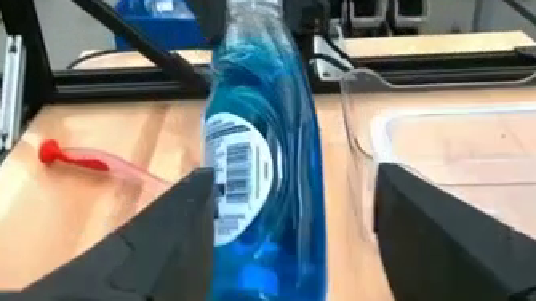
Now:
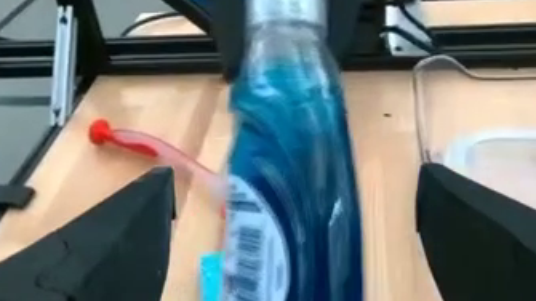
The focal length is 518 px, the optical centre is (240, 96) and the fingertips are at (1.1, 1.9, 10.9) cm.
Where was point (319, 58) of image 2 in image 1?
[281, 28]
